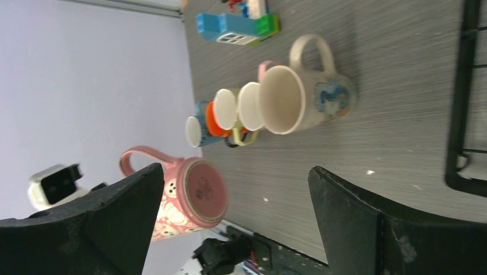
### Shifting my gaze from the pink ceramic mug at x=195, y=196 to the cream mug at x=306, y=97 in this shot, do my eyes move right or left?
Right

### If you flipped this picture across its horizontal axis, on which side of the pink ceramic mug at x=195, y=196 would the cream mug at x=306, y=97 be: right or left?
Right

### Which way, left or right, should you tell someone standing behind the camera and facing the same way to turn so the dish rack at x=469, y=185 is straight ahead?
Right

